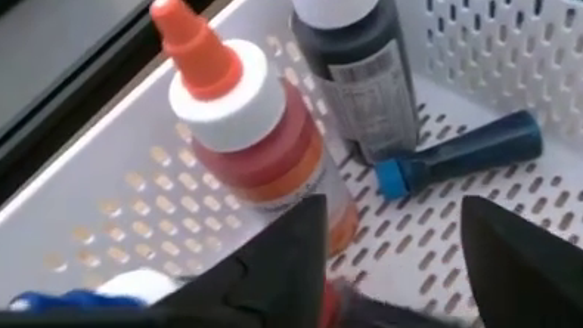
What's the distance from my viewpoint to the spot at pixel x=152, y=268 (cm)? Digits only. -> 18.3
What's the distance from my viewpoint to the spot at pixel x=375, y=121 (cm)? Digits only. -> 17.4
What's the distance from my viewpoint to the spot at pixel x=37, y=37 (cm)? Digits only. -> 184.1
